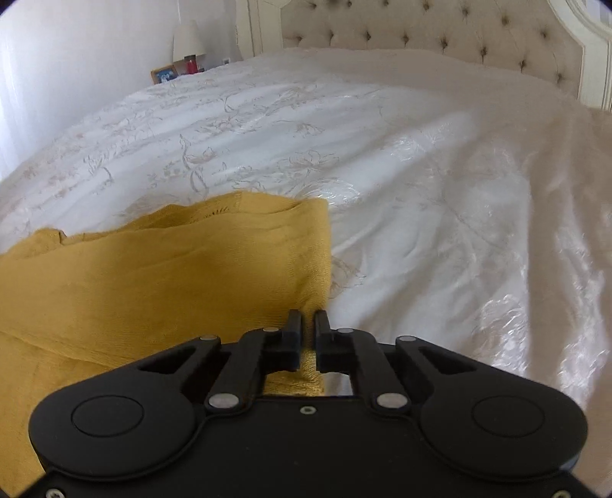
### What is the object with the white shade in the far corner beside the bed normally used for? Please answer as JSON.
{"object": "lamp", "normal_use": "lighting the room"}

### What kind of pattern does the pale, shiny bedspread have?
The bedspread has a swirling floral pattern.

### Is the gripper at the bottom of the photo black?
Yes, the gripper is black.

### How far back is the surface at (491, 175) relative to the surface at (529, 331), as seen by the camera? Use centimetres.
12.4 cm

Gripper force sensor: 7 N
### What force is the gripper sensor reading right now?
The gripper force sensor is reading 7 N.

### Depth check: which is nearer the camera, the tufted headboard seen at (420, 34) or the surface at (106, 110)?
the surface at (106, 110)

